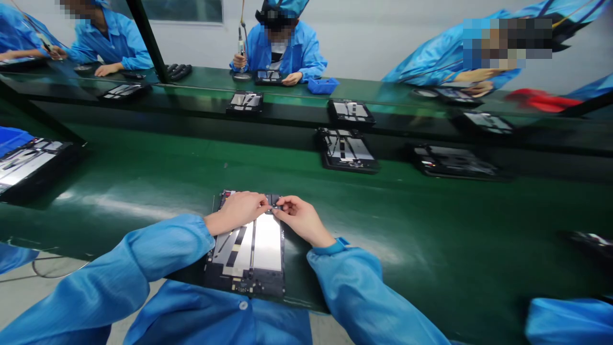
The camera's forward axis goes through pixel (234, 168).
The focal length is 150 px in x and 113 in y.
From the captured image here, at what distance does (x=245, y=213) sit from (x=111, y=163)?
48.6cm

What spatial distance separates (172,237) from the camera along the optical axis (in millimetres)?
256

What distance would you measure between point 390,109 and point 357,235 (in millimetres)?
1387

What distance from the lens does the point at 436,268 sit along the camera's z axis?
1.033 feet

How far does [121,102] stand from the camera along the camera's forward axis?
0.71 m

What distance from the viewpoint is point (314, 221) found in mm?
302

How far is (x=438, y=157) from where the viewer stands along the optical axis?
1.639 ft

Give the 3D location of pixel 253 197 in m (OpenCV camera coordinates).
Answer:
(0.038, 0.078, 0.311)

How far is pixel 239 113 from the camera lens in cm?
68.8

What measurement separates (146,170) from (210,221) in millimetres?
324

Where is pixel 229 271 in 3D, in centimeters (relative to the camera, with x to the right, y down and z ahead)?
(-1.1, 25.5, 28.6)

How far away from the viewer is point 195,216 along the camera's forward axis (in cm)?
29.6

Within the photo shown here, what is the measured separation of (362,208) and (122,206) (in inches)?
24.44

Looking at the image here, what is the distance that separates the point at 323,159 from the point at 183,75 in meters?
1.06

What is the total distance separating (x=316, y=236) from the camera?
0.926 ft

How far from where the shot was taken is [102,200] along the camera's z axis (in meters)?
0.41

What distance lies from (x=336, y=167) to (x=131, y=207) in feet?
1.96

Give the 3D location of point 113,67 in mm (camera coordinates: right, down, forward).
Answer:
(-746, -821, 922)
